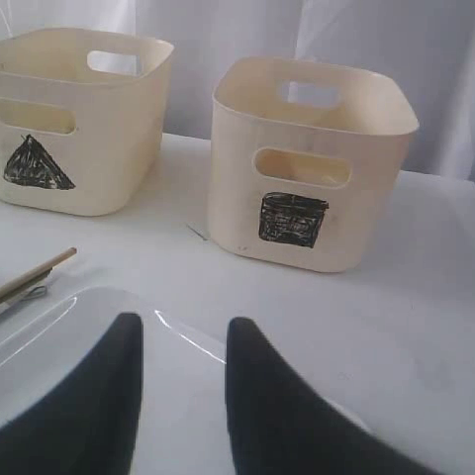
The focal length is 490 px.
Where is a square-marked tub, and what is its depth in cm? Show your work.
Pixel: (306, 130)
Opposite edges: (210, 144), (395, 181)
Span in the image = sqrt((395 - 210)^2 + (181 - 144)^2) = 189 px
Physical span ≈ 14.6 cm
Depth = focal length * physical span / span in the image = 490 * 14.6 / 189 = 37.9 cm
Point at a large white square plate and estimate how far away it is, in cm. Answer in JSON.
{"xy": [40, 346], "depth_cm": 33.4}
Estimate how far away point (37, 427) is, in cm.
7.0
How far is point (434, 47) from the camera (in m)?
0.588
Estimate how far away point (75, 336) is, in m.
0.345
